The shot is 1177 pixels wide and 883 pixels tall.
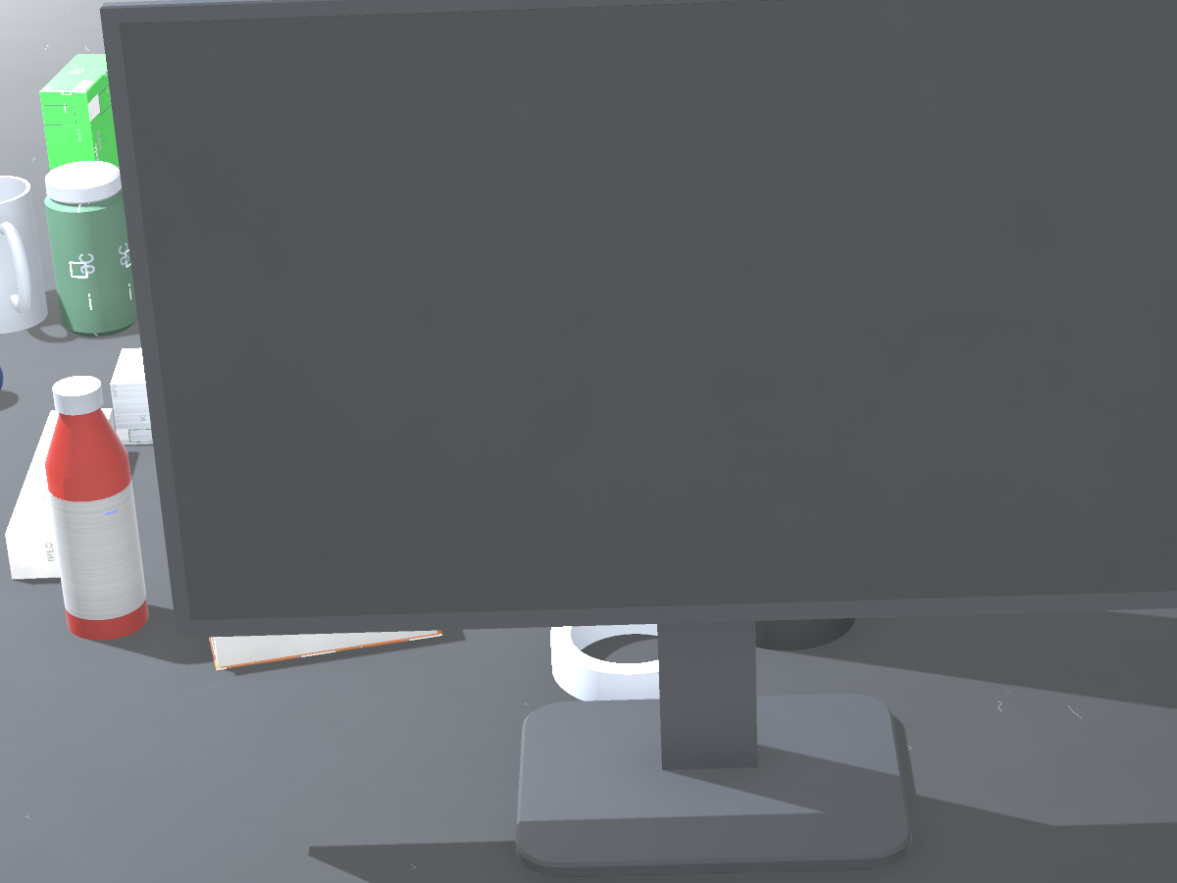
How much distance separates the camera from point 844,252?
1452 mm

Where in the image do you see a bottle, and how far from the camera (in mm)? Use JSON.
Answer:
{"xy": [94, 516], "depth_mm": 1747}

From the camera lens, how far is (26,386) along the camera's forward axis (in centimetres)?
213.6

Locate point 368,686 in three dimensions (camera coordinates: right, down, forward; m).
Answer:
(-0.136, 0.151, 1.723)

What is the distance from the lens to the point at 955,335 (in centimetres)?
147.3

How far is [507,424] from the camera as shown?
1.499 m

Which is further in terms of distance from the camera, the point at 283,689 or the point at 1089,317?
the point at 283,689

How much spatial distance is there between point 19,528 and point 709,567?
54.5cm

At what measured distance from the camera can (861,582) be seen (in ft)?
5.053

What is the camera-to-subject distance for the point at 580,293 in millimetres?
1464

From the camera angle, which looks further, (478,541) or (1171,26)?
(478,541)

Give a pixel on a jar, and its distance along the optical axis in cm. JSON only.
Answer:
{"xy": [90, 248], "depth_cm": 217.4}

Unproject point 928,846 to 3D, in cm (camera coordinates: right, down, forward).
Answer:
(18.8, 22.4, 154.8)

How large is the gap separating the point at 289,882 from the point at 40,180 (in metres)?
1.149

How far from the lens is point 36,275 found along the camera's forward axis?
222.9cm

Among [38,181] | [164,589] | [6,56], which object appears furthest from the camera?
[6,56]

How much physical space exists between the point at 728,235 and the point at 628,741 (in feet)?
1.126

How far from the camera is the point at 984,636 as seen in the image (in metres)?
1.747

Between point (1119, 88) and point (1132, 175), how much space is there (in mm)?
48
